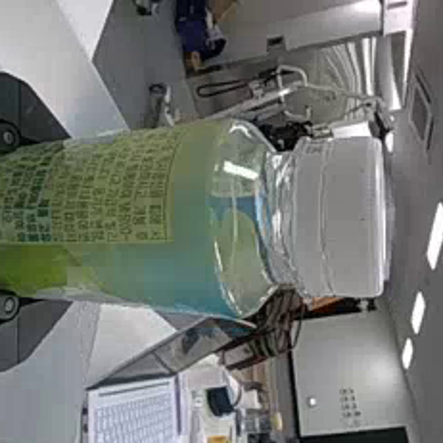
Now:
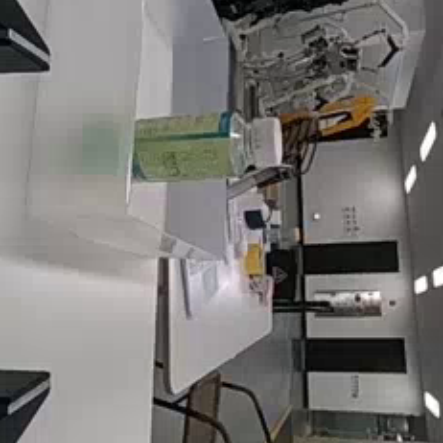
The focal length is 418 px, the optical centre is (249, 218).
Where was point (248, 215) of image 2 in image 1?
[211, 396]
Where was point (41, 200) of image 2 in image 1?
out of view
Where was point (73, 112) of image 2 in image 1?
out of view
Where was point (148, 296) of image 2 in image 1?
out of view
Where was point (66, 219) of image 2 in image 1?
out of view
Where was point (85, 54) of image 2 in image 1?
out of view
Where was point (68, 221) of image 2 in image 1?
out of view
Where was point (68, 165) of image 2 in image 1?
out of view
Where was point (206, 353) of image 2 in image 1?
out of view
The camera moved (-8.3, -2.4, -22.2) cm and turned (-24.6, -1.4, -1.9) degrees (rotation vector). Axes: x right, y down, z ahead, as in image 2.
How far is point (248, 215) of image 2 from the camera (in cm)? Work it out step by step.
In image 1: (211, 396)
Lens distortion: small
Without the rotation = (211, 396) rotated by (24.6, 1.4, 1.9) degrees = (221, 206)
Parallax in x = 221 - 248 = -27 px
Pixels from centre = 221 - 249 = -28 px
Depth = (focal length · move right - pixels from centre · move ahead) / parallax = (418 · (-8.3) - (-28) · (-22.2)) / (-27) = (-3469.4 - 621.6) / (-27) = -4091 / (-27) = 151.5 cm
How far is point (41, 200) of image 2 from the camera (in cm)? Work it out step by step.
In image 1: out of view, so can't triangulate
Depth by eye ≈ 31.8 cm
